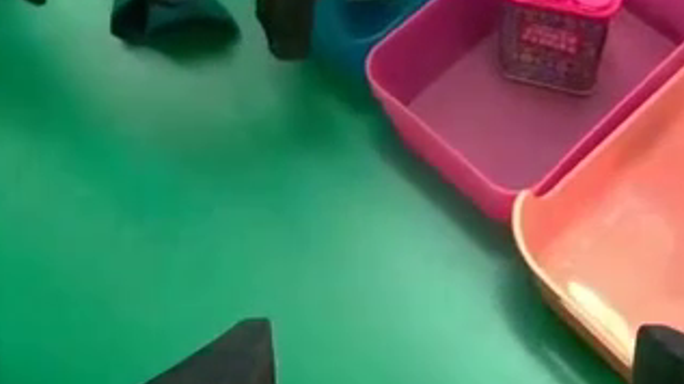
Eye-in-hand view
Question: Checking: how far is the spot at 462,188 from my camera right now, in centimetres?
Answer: 41 cm

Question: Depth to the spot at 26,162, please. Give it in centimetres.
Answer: 50 cm

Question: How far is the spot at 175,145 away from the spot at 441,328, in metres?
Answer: 0.22 m

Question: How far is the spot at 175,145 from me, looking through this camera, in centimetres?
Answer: 48 cm

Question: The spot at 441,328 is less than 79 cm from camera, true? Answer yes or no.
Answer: yes

